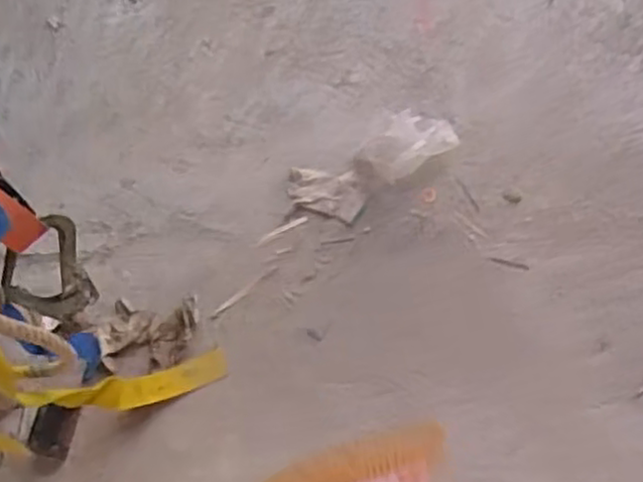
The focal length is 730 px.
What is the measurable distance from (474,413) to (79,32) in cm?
118.7

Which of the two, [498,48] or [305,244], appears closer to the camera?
[305,244]

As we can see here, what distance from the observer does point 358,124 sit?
1.505 m

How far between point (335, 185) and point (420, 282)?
250 mm

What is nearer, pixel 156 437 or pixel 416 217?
pixel 156 437

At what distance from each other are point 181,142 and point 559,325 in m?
0.829

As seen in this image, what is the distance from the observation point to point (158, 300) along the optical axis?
4.370ft

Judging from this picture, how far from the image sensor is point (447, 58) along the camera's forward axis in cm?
161.1

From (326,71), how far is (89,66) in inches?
20.51

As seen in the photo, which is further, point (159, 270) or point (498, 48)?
point (498, 48)

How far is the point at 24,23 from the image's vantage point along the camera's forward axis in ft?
5.460

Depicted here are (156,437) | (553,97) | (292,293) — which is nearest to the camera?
(156,437)

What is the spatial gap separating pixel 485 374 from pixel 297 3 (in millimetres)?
951

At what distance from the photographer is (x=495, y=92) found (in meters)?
1.575

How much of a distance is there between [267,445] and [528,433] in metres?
0.441

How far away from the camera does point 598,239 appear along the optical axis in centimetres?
137.3

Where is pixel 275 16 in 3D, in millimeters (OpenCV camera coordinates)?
(-105, -512, 1693)

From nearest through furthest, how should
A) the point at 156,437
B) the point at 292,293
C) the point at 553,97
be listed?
the point at 156,437, the point at 292,293, the point at 553,97

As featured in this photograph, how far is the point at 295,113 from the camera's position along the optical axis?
5.079 ft

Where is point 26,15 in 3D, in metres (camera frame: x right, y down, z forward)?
(-0.663, -0.506, 1.670)

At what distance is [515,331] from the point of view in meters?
1.310

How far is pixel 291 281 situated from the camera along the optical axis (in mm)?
1359

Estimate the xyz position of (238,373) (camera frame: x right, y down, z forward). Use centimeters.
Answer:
(-14.5, 23.2, 127.7)
